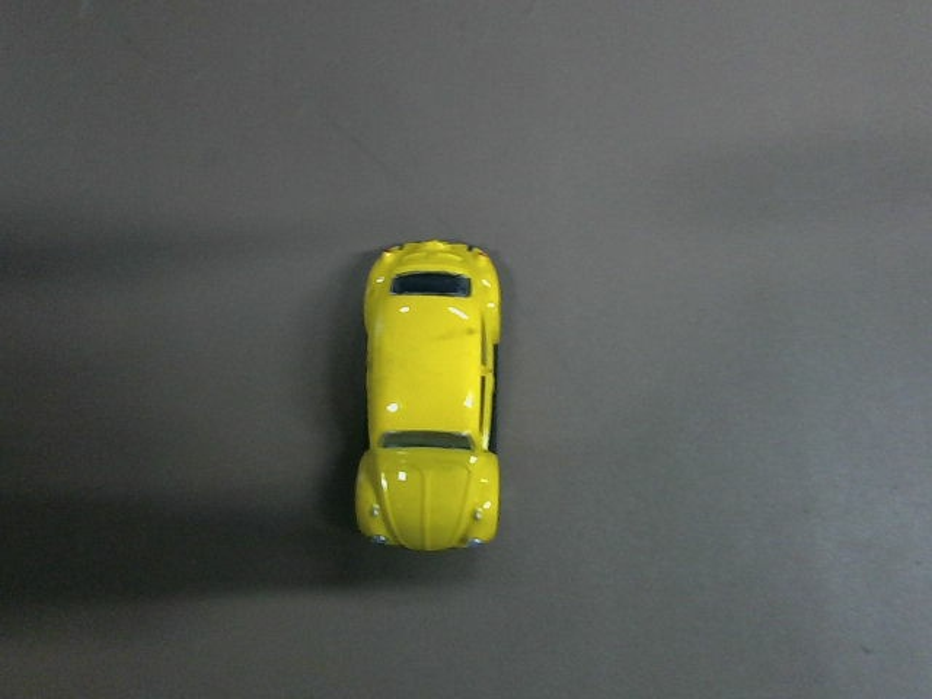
Can you estimate how wide the car actually is? A rough figure will do. Probably around 0.04 m.
how long is the car
A rough figure will do. Around 0.10 m, longest side.
How far does the camera sit from the car? A rough figure will do. Looks like 0.21 m.
